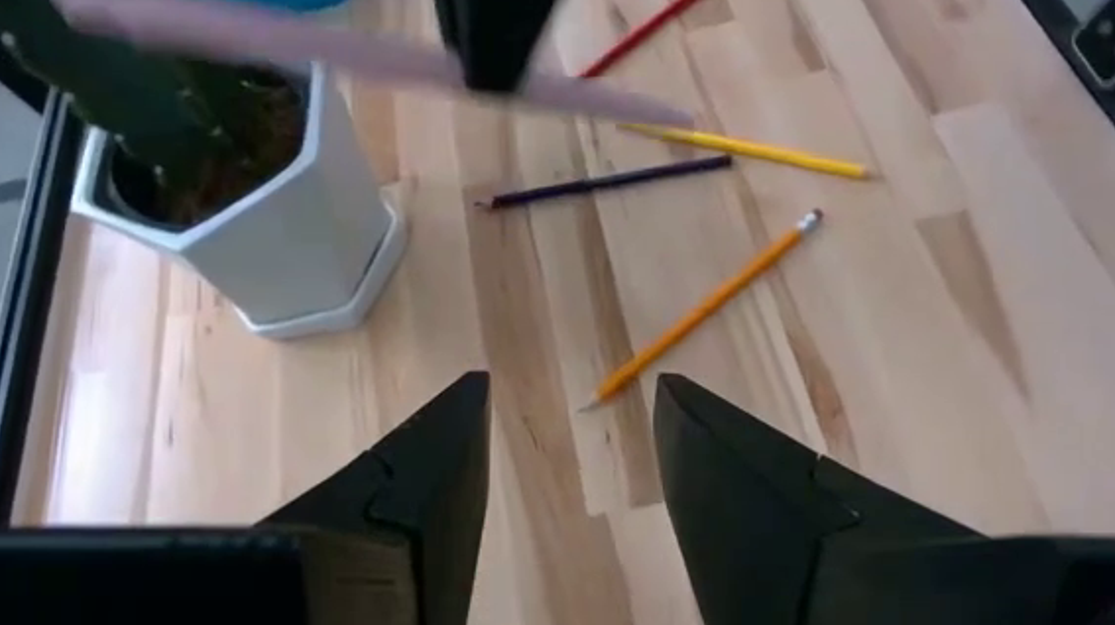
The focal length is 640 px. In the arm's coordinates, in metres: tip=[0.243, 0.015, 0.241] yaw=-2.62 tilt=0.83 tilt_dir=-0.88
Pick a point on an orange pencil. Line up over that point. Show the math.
Orange pencil: pixel (785, 242)
Spot straight below the gripper: (638, 547)
Gap right in the picture ~ 0.104 m
Gap up in the picture ~ 0.172 m
Picture right, in the arm's axes = (cos(yaw), sin(yaw)) = (cos(-2.62), sin(-2.62)) = (-0.867, -0.498)
Picture up, in the arm's axes = (-sin(yaw), cos(yaw)) = (0.498, -0.867)
Move = gap right * picture right + gap up * picture up = 0.104 * (-0.867, -0.498) + 0.172 * (0.498, -0.867) = (-0.005, -0.201) m
Target = tip + move = (0.243, 0.015) + (-0.005, -0.201) = (0.238, -0.186) m
Length of the move = sqrt((-0.005)**2 + (-0.201)**2) = 0.201 m
Already lined up (within 0.02 m)? 0.201 >= 0.02, so no
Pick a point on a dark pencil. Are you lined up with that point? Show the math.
Dark pencil: pixel (581, 187)
Spot straight below the gripper: (638, 547)
Gap right in the picture ~ -0.020 m
Gap up in the picture ~ 0.228 m
Picture right, in the arm's axes = (cos(yaw), sin(yaw)) = (cos(-2.62), sin(-2.62)) = (-0.867, -0.498)
Picture up, in the arm's axes = (-sin(yaw), cos(yaw)) = (0.498, -0.867)
Move = gap right * picture right + gap up * picture up = -0.020 * (-0.867, -0.498) + 0.228 * (0.498, -0.867) = (0.131, -0.188) m
Target = tip + move = (0.243, 0.015) + (0.131, -0.188) = (0.374, -0.173) m
Length of the move = sqrt(0.131**2 + (-0.188)**2) = 0.229 m
Lined up (within 0.02 m)? 0.229 >= 0.02, so no
